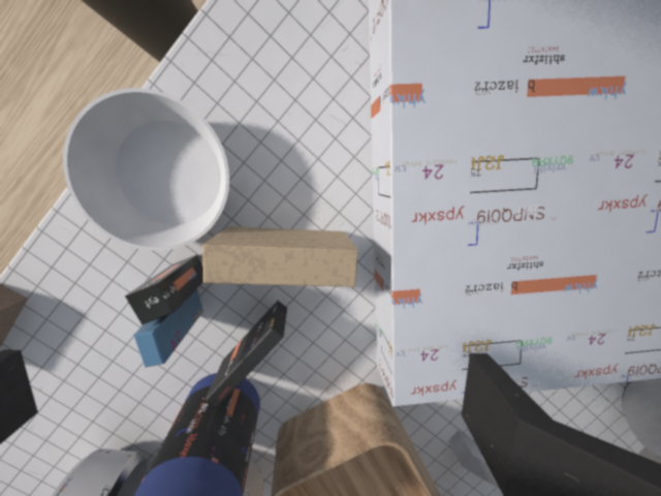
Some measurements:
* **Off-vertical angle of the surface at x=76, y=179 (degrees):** 18
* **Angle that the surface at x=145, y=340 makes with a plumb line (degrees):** 89
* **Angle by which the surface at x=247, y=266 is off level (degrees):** 0
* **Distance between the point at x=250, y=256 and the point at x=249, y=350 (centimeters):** 6.5
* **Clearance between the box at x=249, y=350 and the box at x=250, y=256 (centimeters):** 3.2
